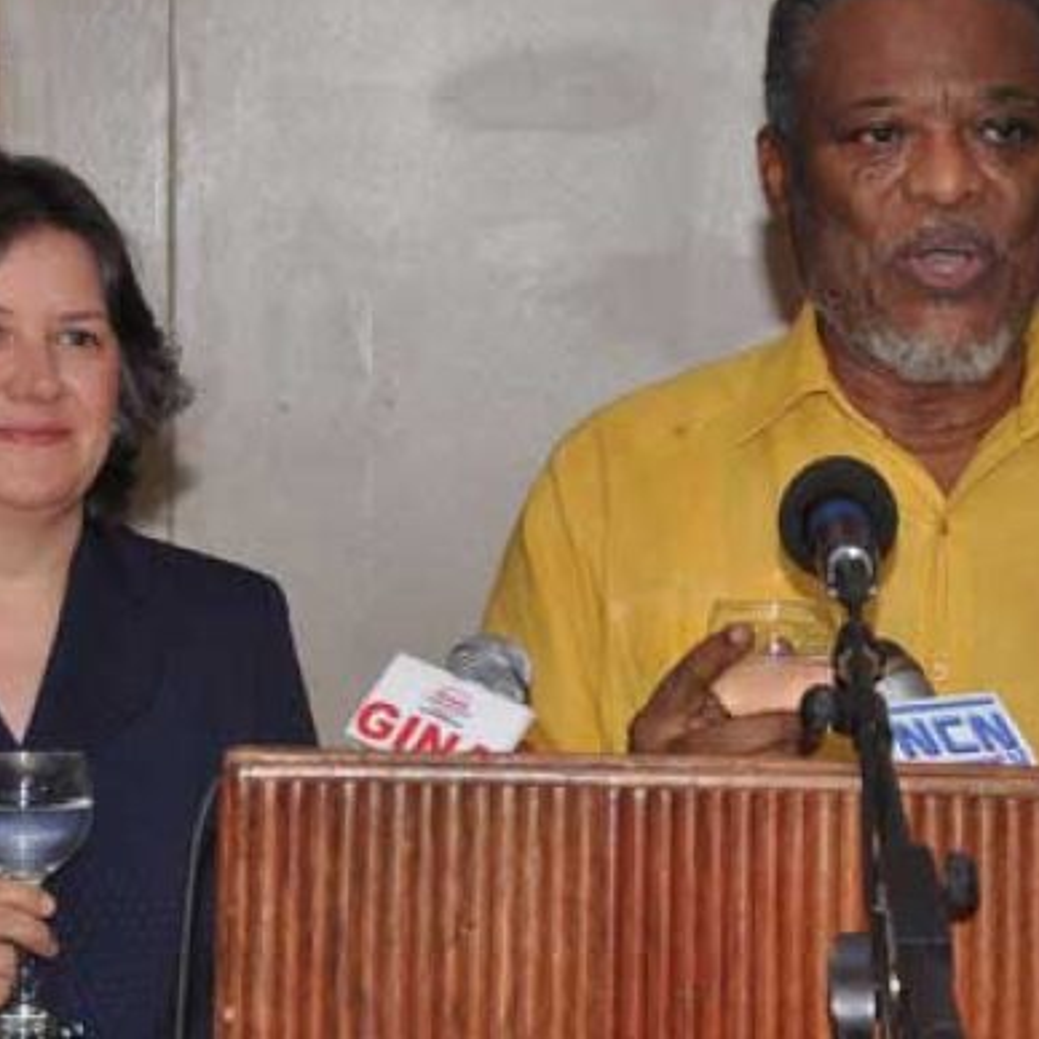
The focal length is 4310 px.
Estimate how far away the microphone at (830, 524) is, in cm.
202.6
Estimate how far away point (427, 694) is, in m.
2.122
